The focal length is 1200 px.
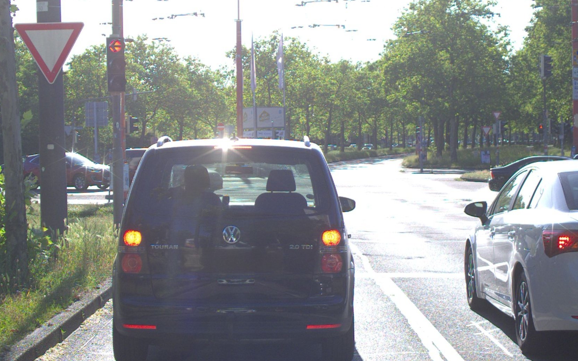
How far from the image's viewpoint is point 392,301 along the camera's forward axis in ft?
41.0

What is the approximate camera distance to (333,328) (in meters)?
8.03

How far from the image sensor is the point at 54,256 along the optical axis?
42.6 ft

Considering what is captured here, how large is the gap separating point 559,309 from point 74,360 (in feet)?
11.6

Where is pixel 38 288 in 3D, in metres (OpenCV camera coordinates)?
(-2.53, 1.08, 12.09)

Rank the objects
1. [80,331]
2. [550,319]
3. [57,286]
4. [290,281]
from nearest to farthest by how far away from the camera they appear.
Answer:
[290,281] < [550,319] < [80,331] < [57,286]

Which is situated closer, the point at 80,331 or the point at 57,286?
the point at 80,331

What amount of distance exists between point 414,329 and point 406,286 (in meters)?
3.36

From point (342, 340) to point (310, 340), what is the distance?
30 cm

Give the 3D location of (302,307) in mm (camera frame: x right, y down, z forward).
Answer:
(91, 835, 7955)

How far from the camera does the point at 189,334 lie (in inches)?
313

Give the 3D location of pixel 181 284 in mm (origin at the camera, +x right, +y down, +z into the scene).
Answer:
(-718, 689, 8037)

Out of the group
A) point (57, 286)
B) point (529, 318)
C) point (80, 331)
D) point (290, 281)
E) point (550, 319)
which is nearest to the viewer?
point (290, 281)

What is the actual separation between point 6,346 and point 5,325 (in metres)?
0.92

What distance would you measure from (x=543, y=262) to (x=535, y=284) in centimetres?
17

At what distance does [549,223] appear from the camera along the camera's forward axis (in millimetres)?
8825

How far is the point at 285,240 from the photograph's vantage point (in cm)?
798

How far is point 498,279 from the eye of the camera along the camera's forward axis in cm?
1071

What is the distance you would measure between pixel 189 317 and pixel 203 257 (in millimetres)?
532

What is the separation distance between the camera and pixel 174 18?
33.3 meters

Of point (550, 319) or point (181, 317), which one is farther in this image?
point (550, 319)

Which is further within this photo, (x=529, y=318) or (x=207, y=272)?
(x=529, y=318)

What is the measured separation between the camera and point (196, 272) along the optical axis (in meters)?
7.84
